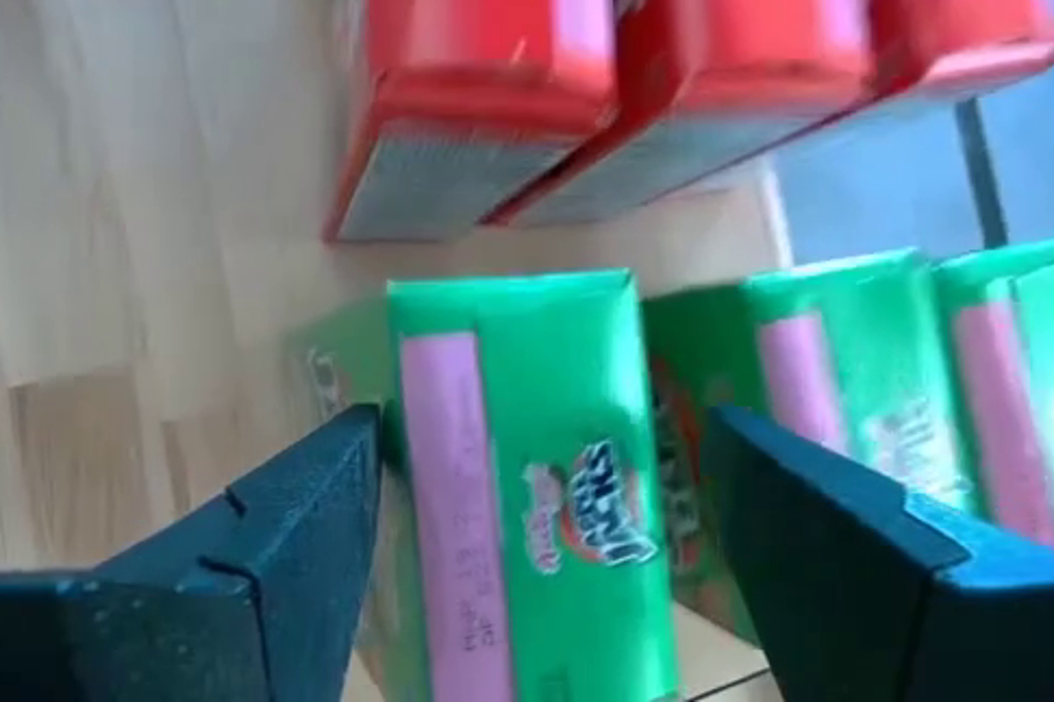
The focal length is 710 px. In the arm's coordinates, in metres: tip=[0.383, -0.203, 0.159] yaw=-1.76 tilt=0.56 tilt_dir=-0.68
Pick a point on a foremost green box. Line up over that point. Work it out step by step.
Foremost green box: pixel (520, 594)
Going straight down, the gripper lands at: (554, 431)
Offset right in the picture ≈ -0.008 m
Offset up in the picture ≈ -0.022 m
Picture right, in the arm's axes = (cos(yaw), sin(yaw)) = (cos(-1.76), sin(-1.76)) = (-0.188, -0.982)
Picture up, in the arm's axes = (-sin(yaw), cos(yaw)) = (0.982, -0.188)
Move = offset right × picture right + offset up × picture up = -0.008 × (-0.188, -0.982) + (-0.022) × (0.982, -0.188) = (-0.020, 0.012) m
Goal = tip + move = (0.383, -0.203) + (-0.020, 0.012) = (0.363, -0.191) m
Length of the move = √((-0.020)² + 0.012²) = 0.023 m
Lined up already (within 0.02 m)? 0.023 ≥ 0.02, so no
